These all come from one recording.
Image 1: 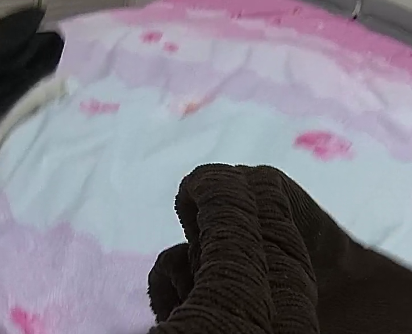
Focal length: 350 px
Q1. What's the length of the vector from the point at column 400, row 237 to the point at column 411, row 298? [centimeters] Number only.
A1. 11.4

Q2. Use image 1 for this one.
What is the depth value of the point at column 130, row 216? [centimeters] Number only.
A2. 24.3

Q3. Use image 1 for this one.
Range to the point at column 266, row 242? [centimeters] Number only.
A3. 9.3

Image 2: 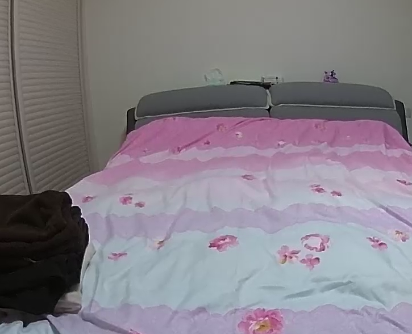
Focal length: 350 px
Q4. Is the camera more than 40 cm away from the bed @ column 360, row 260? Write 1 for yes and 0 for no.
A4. 1

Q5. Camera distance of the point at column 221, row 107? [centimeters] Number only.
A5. 231.5

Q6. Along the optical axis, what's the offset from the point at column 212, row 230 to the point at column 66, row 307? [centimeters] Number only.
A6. -22.8

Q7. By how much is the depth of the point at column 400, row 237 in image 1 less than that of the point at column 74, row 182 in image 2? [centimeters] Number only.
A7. 220.4

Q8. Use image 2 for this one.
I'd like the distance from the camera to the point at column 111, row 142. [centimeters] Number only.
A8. 276.1

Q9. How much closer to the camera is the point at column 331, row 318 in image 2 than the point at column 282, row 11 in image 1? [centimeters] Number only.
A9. 82.4

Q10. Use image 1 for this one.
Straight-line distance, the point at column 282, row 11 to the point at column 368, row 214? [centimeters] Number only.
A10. 128.5

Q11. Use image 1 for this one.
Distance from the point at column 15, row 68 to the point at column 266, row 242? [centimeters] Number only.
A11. 31.5

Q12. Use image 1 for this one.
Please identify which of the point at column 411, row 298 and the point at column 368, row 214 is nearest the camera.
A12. point at column 411, row 298

